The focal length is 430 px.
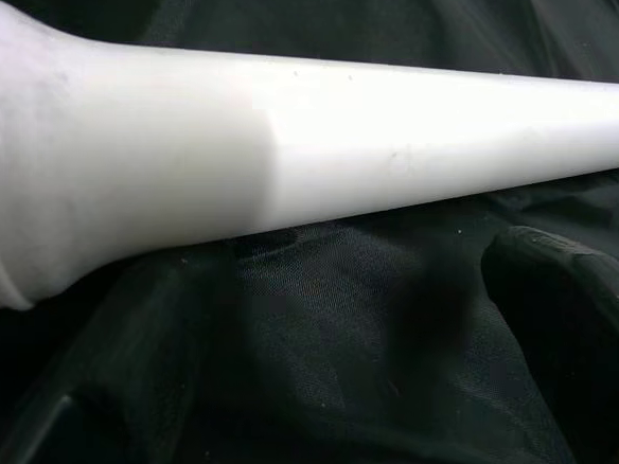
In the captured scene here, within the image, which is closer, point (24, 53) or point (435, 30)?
point (24, 53)

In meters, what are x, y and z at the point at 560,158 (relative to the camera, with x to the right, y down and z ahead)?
(0.072, -0.021, 0.121)

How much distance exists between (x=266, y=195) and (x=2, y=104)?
39 mm

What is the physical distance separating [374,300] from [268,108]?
0.055 meters

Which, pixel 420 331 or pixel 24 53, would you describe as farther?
pixel 420 331

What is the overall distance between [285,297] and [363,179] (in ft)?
0.108

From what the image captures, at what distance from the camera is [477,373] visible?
0.346 feet

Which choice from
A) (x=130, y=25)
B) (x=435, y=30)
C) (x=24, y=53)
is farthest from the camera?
(x=435, y=30)

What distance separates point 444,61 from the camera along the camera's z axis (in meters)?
0.143

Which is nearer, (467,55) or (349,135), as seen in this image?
(349,135)

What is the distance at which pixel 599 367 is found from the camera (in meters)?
0.061

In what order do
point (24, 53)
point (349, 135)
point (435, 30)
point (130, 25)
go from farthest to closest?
1. point (435, 30)
2. point (130, 25)
3. point (349, 135)
4. point (24, 53)

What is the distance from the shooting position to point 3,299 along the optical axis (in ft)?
0.204

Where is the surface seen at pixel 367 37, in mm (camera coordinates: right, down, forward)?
(18, -61, 133)

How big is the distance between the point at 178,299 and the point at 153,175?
19mm

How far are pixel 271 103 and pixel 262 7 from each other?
63 mm

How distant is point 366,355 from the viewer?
102 millimetres

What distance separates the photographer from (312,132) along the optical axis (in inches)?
3.04

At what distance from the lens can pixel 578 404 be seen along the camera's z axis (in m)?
0.065

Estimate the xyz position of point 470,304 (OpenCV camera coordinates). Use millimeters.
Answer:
(42, 19, 112)

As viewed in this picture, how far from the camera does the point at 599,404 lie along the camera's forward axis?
0.061m

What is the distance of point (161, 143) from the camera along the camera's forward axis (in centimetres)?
6.5

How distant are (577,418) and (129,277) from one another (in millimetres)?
73
